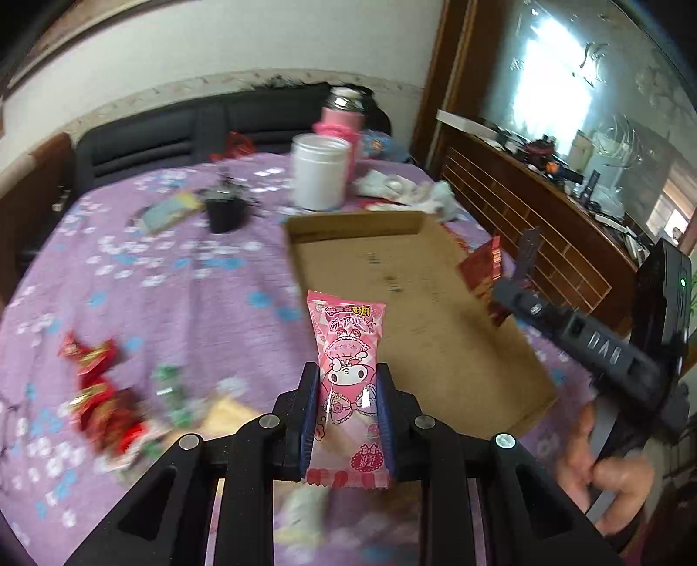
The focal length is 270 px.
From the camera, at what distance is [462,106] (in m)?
1.003

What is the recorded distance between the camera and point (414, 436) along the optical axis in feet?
0.242

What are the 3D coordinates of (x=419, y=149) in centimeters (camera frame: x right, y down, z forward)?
(45.3, -91.5, 138.9)

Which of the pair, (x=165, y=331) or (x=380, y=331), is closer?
(x=380, y=331)

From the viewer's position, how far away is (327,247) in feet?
1.071

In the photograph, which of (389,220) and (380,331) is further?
(389,220)

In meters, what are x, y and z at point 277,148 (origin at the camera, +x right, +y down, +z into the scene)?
(-0.331, -0.753, 1.147)

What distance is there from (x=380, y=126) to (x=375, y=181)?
114.4 centimetres

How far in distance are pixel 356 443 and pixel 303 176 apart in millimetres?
363

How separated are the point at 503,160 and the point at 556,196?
10.81 inches

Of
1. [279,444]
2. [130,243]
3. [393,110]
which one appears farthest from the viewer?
[393,110]

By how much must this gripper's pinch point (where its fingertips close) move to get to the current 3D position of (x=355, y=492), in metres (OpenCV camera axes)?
(0.009, 0.109, 0.032)

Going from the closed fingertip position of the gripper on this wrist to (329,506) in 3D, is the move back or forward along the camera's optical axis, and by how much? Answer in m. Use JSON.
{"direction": "forward", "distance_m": 0.022}

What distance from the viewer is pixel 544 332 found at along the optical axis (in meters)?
0.133

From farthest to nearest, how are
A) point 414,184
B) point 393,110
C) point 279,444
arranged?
point 393,110 → point 414,184 → point 279,444

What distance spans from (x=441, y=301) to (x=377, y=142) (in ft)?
3.252

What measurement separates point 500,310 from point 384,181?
321 millimetres

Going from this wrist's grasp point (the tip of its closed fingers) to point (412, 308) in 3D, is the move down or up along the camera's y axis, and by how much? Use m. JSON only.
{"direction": "up", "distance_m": 0.025}

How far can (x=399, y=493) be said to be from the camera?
0.538ft

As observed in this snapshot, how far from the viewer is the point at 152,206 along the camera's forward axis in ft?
1.187

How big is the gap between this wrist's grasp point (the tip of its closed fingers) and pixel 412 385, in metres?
0.120

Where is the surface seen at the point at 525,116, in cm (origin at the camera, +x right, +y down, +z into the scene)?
(84.4, -85.9, 80.8)

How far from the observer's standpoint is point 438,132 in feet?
3.870

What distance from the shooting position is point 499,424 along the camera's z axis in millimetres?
206

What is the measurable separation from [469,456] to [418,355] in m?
0.185

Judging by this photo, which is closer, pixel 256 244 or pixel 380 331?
pixel 380 331

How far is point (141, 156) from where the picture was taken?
90.4 centimetres
